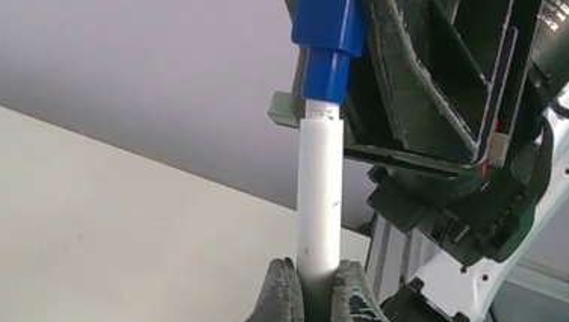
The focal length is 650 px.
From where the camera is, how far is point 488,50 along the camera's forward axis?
0.192m

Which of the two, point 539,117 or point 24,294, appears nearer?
point 539,117

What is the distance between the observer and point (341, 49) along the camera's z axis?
0.415 feet

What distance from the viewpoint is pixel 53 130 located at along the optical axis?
84.6 cm

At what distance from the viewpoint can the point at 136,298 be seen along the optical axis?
2.147 ft

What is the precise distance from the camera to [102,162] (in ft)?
2.682

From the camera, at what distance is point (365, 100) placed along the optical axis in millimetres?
158

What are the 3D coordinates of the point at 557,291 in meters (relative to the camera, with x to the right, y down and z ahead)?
(0.360, 0.171, 0.824)

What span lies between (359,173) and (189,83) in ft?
0.808

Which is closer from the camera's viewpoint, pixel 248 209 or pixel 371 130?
pixel 371 130

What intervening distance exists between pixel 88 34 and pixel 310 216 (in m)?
0.771

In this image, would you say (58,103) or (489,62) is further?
(58,103)

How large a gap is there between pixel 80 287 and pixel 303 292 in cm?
57.9

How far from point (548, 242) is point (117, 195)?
1.805 ft

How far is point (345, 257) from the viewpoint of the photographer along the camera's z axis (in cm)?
78.1

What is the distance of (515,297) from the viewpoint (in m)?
0.798

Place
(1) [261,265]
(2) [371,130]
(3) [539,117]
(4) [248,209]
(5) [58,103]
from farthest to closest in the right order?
(5) [58,103] → (4) [248,209] → (1) [261,265] → (3) [539,117] → (2) [371,130]

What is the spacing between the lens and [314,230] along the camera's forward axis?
134 millimetres

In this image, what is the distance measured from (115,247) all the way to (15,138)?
0.714 ft

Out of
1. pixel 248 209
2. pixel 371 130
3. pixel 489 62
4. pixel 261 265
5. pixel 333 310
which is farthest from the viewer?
pixel 248 209

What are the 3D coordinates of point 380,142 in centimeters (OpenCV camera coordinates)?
(2.6, -0.5, 17.2)

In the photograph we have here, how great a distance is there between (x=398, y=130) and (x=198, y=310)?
0.535 meters

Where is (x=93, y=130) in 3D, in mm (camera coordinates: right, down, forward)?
(-262, -40, 917)
